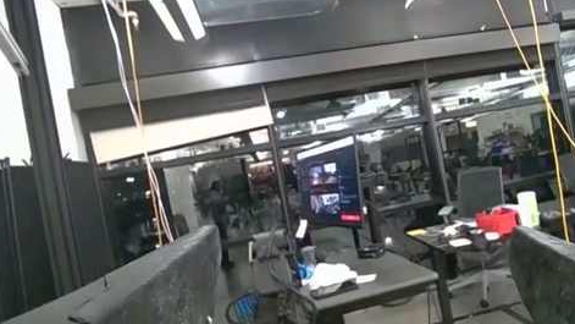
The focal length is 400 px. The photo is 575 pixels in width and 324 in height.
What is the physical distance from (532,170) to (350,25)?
7.783 ft

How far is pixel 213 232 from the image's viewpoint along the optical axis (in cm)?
10.5

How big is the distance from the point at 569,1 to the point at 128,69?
4315mm

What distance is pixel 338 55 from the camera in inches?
141.88

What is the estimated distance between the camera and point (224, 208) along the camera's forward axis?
371.0 centimetres

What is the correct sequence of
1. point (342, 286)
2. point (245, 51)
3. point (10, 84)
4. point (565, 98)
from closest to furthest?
point (342, 286) < point (10, 84) < point (245, 51) < point (565, 98)

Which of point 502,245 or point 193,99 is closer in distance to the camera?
point 502,245

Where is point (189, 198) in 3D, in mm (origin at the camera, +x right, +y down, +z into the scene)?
(-874, 335, 3705)

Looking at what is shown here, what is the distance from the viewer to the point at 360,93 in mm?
3744

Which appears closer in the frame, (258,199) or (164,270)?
(164,270)

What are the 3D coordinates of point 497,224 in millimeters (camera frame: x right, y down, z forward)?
(1324, 393, 2346)

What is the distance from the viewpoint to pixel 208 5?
294.8 centimetres

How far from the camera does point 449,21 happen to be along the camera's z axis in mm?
3703

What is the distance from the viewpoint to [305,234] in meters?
1.697

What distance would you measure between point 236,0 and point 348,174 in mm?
2103

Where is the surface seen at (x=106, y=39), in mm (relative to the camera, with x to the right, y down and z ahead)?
(-1497, -1018, 3506)

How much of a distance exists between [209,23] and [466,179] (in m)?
2.568

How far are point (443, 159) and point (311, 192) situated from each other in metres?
2.598

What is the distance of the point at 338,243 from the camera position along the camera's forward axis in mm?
3527

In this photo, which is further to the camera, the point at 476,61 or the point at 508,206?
the point at 476,61

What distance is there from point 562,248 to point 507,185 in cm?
422.1

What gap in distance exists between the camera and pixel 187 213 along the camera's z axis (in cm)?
369.7

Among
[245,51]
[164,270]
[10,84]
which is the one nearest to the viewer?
[164,270]
